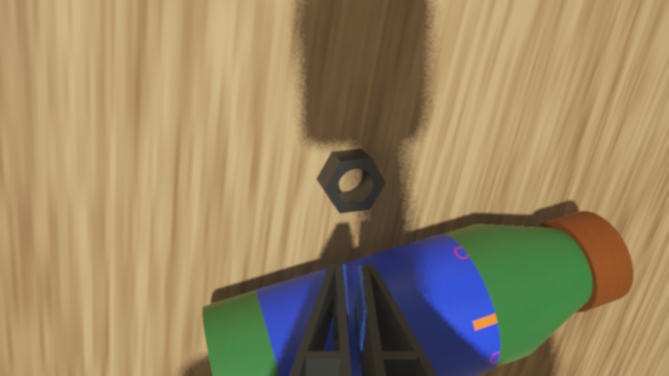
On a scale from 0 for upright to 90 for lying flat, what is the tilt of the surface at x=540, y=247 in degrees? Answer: 21 deg
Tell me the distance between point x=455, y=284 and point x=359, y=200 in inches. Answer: 1.4 inches
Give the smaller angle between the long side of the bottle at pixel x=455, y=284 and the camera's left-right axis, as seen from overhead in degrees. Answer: 8 deg
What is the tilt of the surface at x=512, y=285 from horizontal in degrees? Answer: 43 deg
